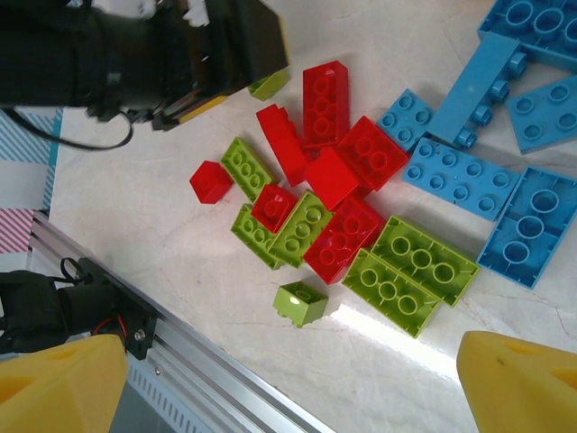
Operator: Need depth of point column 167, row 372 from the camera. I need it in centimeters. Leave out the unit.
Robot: 42.3
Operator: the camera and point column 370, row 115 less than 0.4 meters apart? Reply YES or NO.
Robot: YES
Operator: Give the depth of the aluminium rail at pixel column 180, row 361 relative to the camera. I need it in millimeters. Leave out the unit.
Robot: 409
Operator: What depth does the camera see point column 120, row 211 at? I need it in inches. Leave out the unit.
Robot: 19.3
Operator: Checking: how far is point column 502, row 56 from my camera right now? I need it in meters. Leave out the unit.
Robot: 0.199
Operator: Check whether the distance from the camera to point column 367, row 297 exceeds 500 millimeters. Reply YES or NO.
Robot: NO
